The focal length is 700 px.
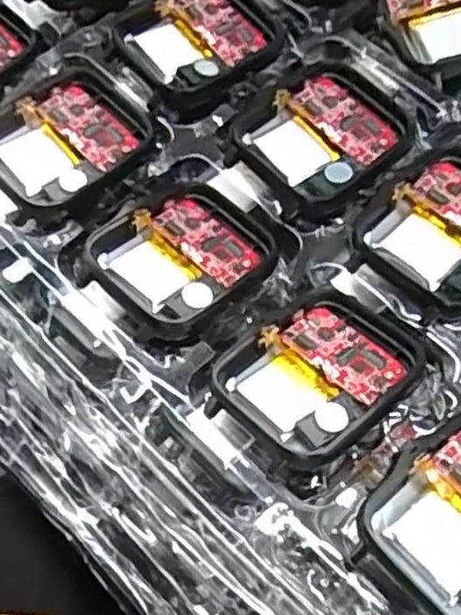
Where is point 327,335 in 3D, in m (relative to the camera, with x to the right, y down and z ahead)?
(0.024, 0.008, 0.173)

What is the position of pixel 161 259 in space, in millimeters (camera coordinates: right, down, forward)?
(-18, -11, 182)

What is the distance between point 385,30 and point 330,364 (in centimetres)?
10.7

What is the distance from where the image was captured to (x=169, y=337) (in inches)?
6.68

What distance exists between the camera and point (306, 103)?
0.666 ft

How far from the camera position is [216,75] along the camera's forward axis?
20.6 cm

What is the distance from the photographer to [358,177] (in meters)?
0.189

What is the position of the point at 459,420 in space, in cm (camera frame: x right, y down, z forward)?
(5.1, 2.6, 15.4)

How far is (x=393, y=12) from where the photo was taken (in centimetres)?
21.7

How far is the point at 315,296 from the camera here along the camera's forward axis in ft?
0.584

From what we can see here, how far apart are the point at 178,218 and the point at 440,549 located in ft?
0.347

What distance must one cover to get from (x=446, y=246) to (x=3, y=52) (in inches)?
5.61

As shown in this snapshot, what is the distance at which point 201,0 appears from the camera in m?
0.221

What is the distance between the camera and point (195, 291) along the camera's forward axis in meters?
0.176

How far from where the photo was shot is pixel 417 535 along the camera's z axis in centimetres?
14.3
